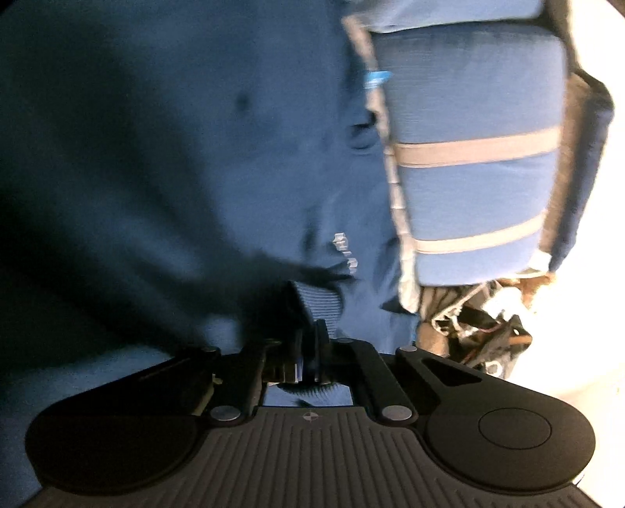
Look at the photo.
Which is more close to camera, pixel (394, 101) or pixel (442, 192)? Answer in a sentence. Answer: The nearer one is pixel (394, 101).
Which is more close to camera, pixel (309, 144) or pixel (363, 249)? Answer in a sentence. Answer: The nearer one is pixel (309, 144).
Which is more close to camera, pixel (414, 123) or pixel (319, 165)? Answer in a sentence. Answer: The nearer one is pixel (319, 165).
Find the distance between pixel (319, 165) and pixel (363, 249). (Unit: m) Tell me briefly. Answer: Approximately 0.144 m.
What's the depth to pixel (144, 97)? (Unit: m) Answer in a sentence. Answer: It's 0.075 m away.
